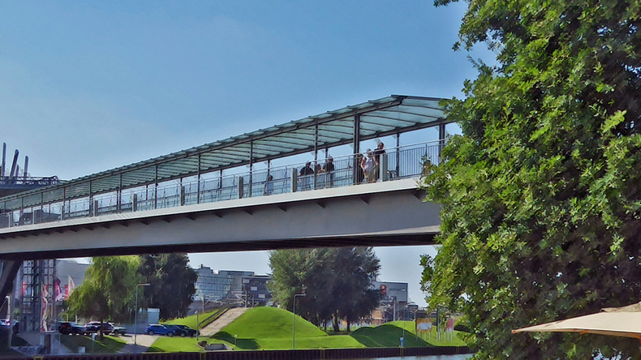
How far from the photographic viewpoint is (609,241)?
1751 centimetres

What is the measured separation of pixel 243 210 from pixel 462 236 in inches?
835

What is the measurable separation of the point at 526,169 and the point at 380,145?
2046 centimetres

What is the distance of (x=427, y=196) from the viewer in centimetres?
2231

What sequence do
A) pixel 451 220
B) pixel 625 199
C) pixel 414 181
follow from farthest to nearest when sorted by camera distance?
pixel 414 181, pixel 451 220, pixel 625 199

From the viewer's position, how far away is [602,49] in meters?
18.0

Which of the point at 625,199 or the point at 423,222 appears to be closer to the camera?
the point at 625,199

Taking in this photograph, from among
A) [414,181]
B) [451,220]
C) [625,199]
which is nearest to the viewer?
[625,199]

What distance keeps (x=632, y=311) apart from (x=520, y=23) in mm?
8247

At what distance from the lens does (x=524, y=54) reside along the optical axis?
19.3 meters

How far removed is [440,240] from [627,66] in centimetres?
573

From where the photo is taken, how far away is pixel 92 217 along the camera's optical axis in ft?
163

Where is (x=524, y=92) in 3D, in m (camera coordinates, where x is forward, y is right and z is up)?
(18.96, 3.87, 1.64)

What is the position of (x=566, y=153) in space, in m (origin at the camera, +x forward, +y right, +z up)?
(18.06, 4.47, 0.45)

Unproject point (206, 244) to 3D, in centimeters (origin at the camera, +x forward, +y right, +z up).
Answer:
(4361, -528, -298)

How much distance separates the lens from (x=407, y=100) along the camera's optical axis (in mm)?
35966

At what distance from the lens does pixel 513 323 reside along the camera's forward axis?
18.9 m

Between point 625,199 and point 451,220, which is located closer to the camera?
point 625,199

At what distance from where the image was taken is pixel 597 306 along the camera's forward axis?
17.9 metres

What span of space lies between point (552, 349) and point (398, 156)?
13113 millimetres

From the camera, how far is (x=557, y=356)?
745 inches

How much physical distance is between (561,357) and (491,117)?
5024mm
